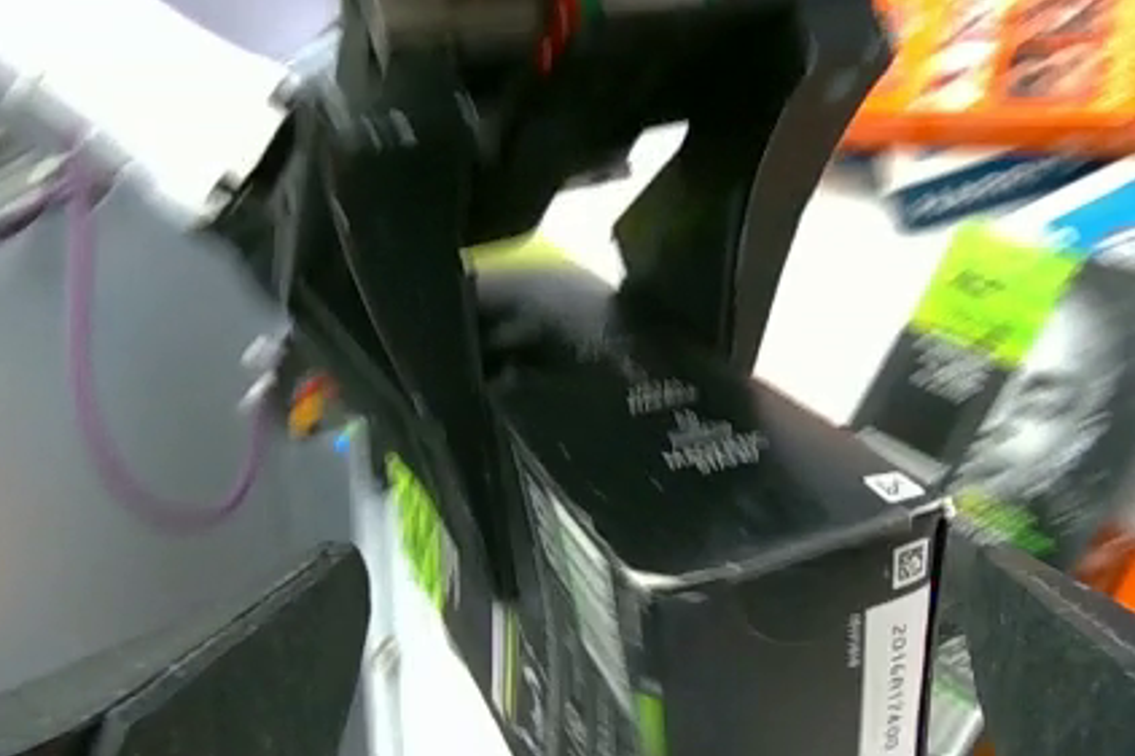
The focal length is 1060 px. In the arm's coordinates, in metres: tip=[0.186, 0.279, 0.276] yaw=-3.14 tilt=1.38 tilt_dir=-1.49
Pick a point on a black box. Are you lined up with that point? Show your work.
Black box: pixel (716, 633)
Going straight down, the gripper lands at: (648, 551)
Error right in the picture ≈ 0.007 m
Error up in the picture ≈ -0.010 m
Picture right, in the arm's axes = (cos(yaw), sin(yaw)) = (cos(-3.14), sin(-3.14)) = (-1.000, -0.002)
Picture up, in the arm's axes = (-sin(yaw), cos(yaw)) = (0.002, -1.000)
Move = error right × picture right + error up × picture up = 0.007 × (-1.000, -0.002) + (-0.010) × (0.002, -1.000) = (-0.007, 0.010) m
Goal = tip + move = (0.186, 0.279) + (-0.007, 0.010) = (0.179, 0.289) m
Distance to move = √((-0.007)² + 0.010²) = 0.012 m
Lined up (within 0.02 m)? 0.012 < 0.02, so yes
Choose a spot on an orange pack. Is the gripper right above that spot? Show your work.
Orange pack: pixel (1034, 55)
Going straight down, the gripper lands at: (648, 551)
Error right in the picture ≈ 0.076 m
Error up in the picture ≈ 0.284 m
Picture right, in the arm's axes = (cos(yaw), sin(yaw)) = (cos(-3.14), sin(-3.14)) = (-1.000, -0.002)
Picture up, in the arm's axes = (-sin(yaw), cos(yaw)) = (0.002, -1.000)
Move = error right × picture right + error up × picture up = 0.076 × (-1.000, -0.002) + 0.284 × (0.002, -1.000) = (-0.075, -0.284) m
Goal = tip + move = (0.186, 0.279) + (-0.075, -0.284) = (0.111, -0.005) m
Distance to move = √((-0.075)² + (-0.284)²) = 0.294 m
Lined up (within 0.02 m)? 0.294 ≥ 0.02, so no
